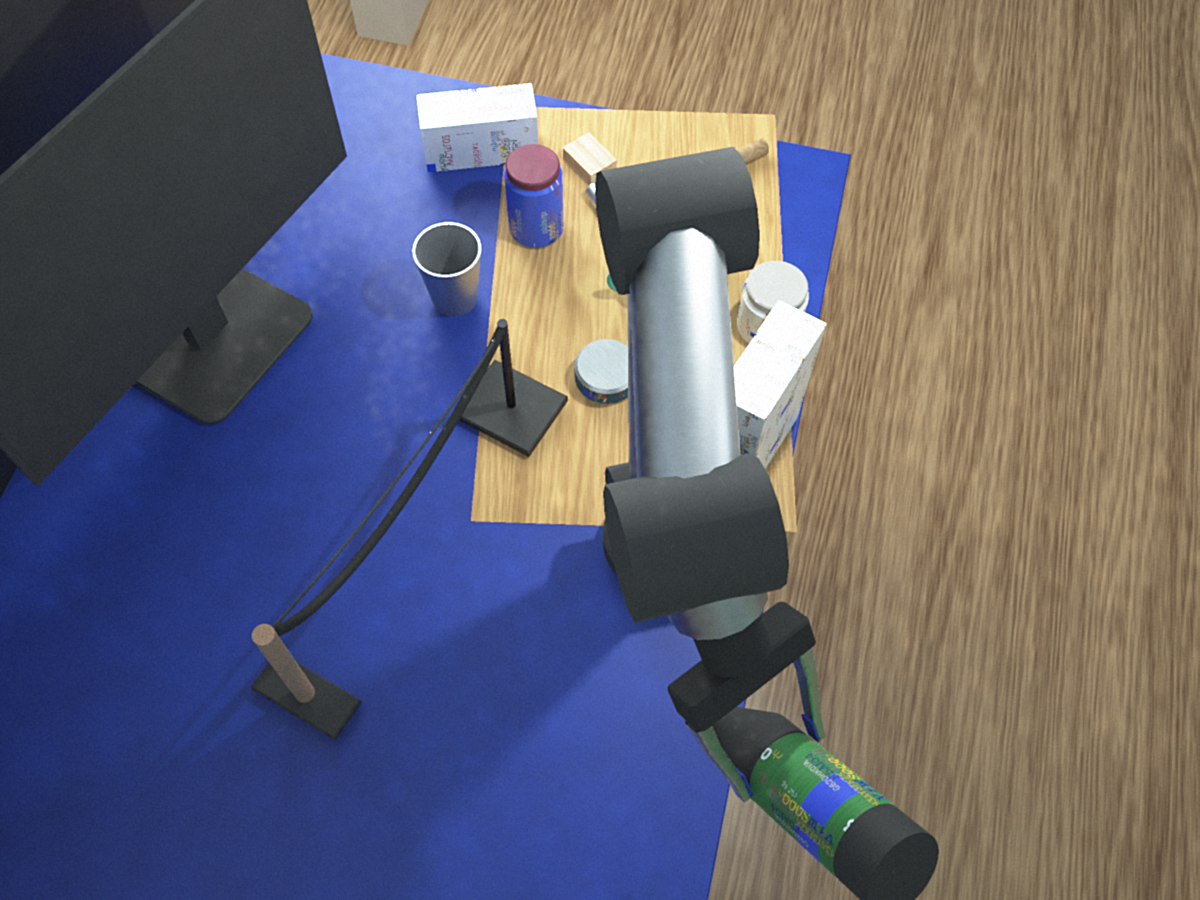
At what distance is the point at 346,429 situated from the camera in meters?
1.54

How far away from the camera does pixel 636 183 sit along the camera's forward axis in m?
0.96

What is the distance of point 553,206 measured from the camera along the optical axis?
1611 mm

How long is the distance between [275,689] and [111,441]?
1.382 ft

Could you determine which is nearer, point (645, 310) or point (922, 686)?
point (645, 310)

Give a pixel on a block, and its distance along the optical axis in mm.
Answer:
(588,157), 1728 mm

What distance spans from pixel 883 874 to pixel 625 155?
1158 millimetres

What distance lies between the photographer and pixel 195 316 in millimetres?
1514

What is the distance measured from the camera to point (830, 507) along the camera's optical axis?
2218 mm

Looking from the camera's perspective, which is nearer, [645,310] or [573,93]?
[645,310]

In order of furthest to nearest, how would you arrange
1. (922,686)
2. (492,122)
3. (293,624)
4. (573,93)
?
(573,93)
(922,686)
(492,122)
(293,624)

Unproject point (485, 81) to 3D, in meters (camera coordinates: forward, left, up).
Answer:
(2.729, 0.265, 0.852)

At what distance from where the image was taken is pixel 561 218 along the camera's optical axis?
1.66m

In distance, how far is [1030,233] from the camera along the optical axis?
8.311 ft

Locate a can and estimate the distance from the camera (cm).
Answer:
(603,371), 154.1 cm

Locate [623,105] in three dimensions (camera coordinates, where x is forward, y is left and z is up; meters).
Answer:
(2.698, -0.054, 0.787)

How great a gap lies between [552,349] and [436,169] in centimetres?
35.9

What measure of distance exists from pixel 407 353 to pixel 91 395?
399mm

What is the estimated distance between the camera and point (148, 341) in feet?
4.77
